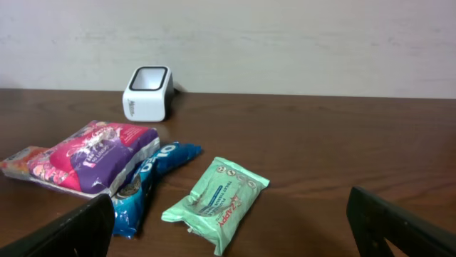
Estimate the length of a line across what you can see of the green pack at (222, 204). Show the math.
True span: about 7.1 cm
Edge pixels: (194, 186), (242, 217)
Span in the image = sqrt((242 - 194)^2 + (217 - 186)^2) = 57 px
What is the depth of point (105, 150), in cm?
30.7
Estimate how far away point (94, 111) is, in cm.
54.4
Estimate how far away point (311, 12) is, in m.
0.501
